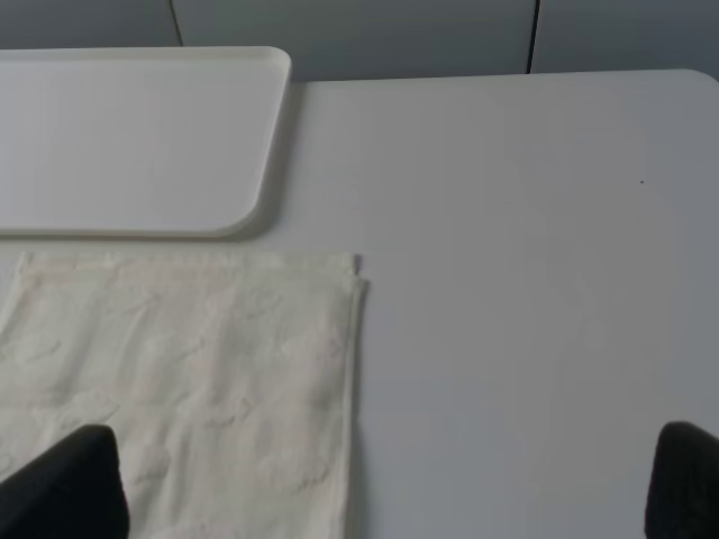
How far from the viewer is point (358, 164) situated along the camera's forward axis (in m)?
0.554

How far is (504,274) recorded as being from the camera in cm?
47.7

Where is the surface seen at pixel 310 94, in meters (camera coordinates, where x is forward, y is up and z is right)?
(0.614, 0.158, -0.047)

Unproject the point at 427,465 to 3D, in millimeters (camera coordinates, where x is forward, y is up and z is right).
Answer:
(390, -110, 37)

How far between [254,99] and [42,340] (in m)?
0.279

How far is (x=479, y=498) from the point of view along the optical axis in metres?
0.378

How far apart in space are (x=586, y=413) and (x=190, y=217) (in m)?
0.313

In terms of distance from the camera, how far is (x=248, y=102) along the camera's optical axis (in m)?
0.609

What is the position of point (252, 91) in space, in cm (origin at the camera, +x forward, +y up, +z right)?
(61.9, 16.2, -10.0)

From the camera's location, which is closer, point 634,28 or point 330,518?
point 330,518

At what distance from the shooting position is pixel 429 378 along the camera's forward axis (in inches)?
16.76

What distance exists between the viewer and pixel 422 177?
1.778 feet

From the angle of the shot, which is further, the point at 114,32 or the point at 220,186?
the point at 114,32

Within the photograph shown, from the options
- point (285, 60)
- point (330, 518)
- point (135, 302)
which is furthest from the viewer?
point (285, 60)

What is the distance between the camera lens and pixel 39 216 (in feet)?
1.724

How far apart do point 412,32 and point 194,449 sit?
0.452 m

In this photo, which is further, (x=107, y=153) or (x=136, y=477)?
(x=107, y=153)

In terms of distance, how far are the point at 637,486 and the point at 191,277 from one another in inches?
12.30

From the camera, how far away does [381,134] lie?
1.894ft

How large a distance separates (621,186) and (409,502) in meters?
0.299

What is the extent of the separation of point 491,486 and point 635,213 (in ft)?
0.801

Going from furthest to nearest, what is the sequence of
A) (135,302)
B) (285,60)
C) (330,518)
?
(285,60)
(135,302)
(330,518)

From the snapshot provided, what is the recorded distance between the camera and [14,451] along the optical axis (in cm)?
40.1
